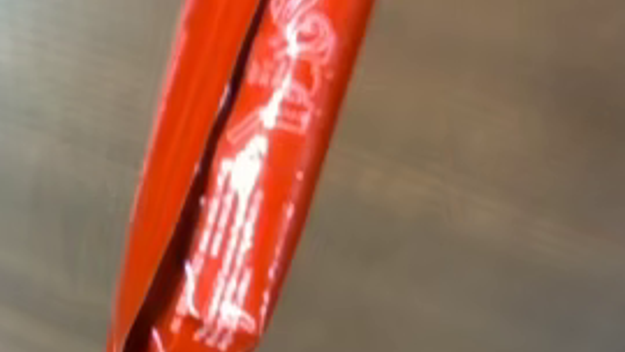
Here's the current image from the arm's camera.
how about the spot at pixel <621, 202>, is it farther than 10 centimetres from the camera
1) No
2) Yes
2) Yes
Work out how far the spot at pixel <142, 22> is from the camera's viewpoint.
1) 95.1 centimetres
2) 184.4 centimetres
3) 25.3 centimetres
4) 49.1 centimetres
3) 25.3 centimetres
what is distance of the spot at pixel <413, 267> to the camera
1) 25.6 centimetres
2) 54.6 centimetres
1) 25.6 centimetres
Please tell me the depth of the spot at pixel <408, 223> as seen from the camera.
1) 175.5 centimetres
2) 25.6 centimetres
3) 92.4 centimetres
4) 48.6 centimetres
2) 25.6 centimetres
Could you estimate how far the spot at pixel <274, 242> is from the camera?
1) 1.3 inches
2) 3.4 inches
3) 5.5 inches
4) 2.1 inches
2) 3.4 inches
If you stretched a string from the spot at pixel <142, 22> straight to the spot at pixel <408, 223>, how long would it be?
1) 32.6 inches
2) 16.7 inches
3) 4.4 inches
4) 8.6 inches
3) 4.4 inches
